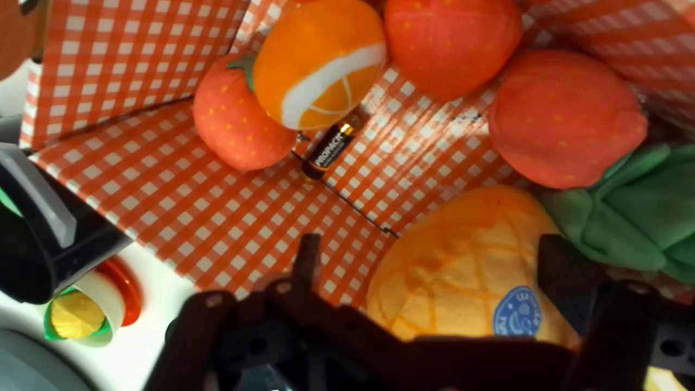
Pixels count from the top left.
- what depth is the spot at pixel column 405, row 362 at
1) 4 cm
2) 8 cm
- 2) 8 cm
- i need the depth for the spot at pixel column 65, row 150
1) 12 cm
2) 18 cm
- 2) 18 cm
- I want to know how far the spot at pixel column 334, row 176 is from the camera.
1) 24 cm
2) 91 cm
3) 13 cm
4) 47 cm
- 1) 24 cm
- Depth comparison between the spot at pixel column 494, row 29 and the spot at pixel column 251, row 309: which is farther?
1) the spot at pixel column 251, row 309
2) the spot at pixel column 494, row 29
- 2) the spot at pixel column 494, row 29
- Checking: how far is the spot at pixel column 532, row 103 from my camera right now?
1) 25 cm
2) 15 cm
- 2) 15 cm
